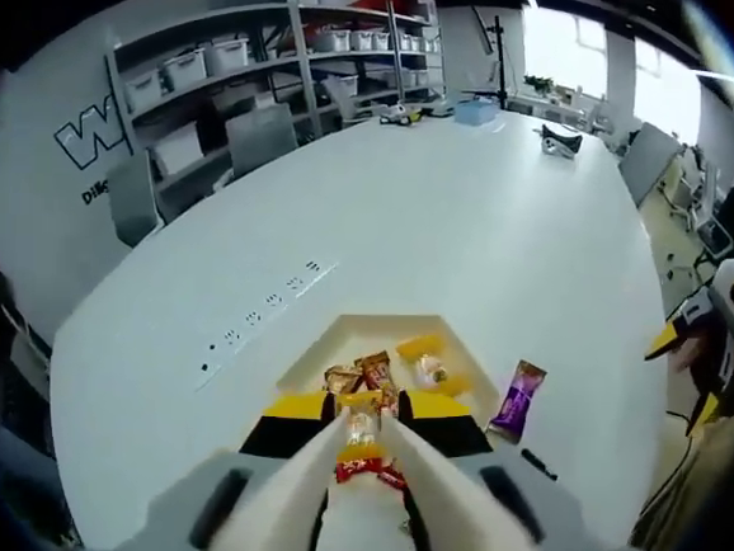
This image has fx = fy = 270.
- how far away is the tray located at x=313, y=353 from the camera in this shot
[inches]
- 10.8 inches.
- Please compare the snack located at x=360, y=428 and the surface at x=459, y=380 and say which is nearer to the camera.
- The snack located at x=360, y=428.
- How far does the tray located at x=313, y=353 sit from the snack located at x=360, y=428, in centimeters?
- 9.9 centimeters.
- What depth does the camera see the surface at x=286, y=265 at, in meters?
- 0.426 meters.
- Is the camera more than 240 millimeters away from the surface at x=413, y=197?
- Yep.
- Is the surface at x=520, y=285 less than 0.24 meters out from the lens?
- Nope.
